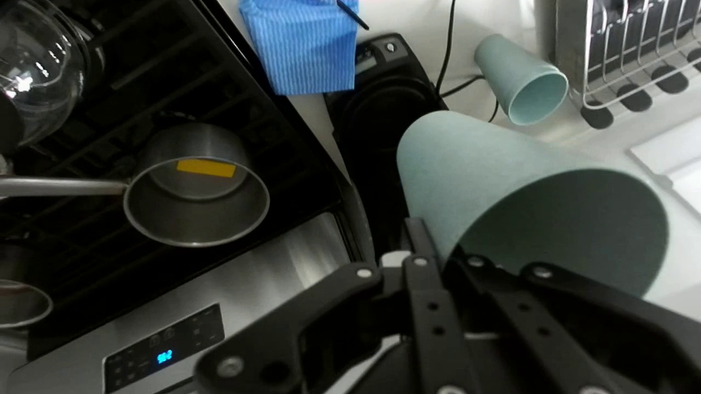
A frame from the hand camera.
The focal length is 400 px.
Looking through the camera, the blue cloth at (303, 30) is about 0.541m away.
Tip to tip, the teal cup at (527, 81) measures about 0.158m.
